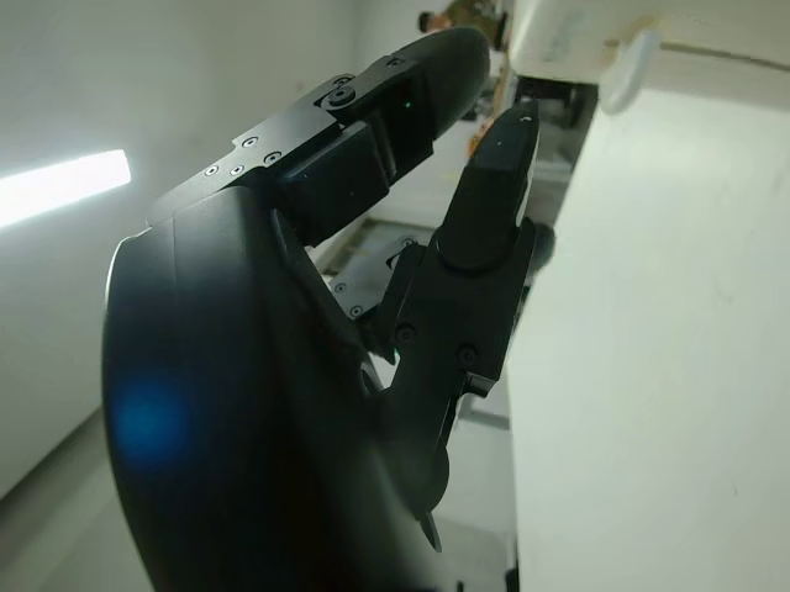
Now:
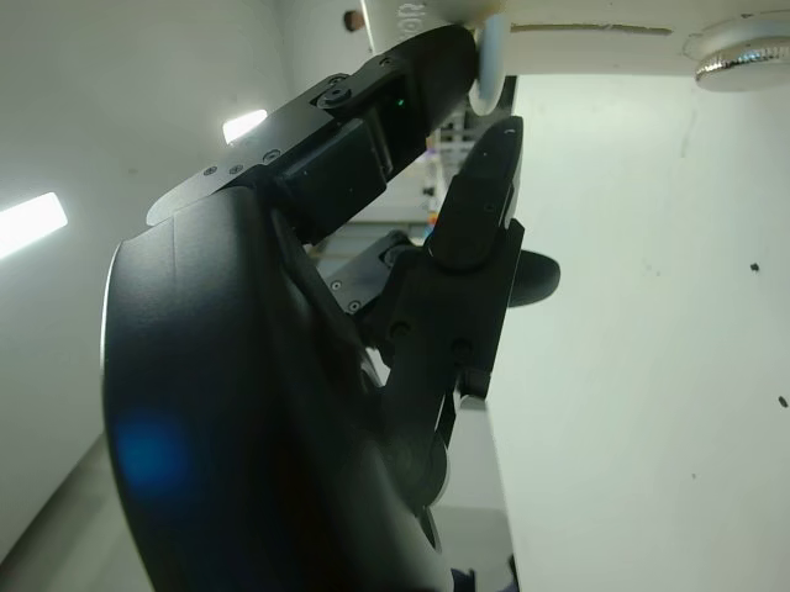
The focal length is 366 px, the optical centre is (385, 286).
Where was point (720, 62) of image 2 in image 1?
out of view
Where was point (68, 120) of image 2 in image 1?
[147, 83]
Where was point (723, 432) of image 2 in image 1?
[777, 459]
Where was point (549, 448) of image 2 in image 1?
[577, 466]
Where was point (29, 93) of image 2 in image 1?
[115, 52]
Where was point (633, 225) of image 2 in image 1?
[713, 254]
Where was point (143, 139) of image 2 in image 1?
[212, 112]
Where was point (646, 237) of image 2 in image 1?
[725, 267]
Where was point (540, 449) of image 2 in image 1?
[565, 466]
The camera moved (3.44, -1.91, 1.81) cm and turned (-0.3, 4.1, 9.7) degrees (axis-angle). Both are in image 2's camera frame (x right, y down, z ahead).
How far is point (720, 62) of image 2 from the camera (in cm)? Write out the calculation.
Same point in image 1: out of view, so can't triangulate
Depth by eye ~ 11.1 cm
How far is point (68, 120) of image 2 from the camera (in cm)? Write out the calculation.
Same point in image 1: (147, 83)
Lens distortion: small
With the camera's turn undone = (147, 83) rotated by (0.3, -4.1, -9.7) degrees = (74, 117)
Shift in x = 74 - 68 = 6 px, too small to triangulate
Depth by eye ~ 204.5 cm
